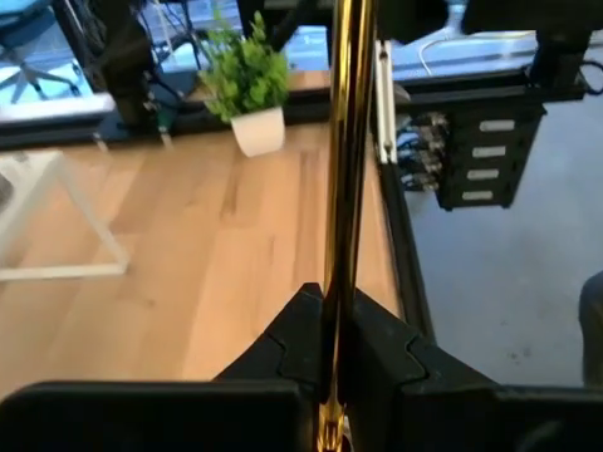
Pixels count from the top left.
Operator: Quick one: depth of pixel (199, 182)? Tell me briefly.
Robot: About 539 millimetres.
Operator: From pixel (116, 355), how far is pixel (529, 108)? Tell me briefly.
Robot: Roughly 597 millimetres in a straight line.
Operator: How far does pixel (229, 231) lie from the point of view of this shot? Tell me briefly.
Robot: Approximately 467 millimetres.
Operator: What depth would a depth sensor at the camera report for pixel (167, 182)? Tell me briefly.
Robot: Around 547 millimetres.
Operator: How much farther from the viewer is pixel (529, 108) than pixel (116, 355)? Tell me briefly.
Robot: Just about 197 millimetres.
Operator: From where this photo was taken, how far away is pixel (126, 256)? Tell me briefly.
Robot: About 443 millimetres from the camera.
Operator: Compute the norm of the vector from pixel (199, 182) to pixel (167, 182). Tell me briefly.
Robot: Somewhere around 46 millimetres.
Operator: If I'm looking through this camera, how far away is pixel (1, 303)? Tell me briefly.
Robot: Roughly 433 millimetres from the viewpoint.
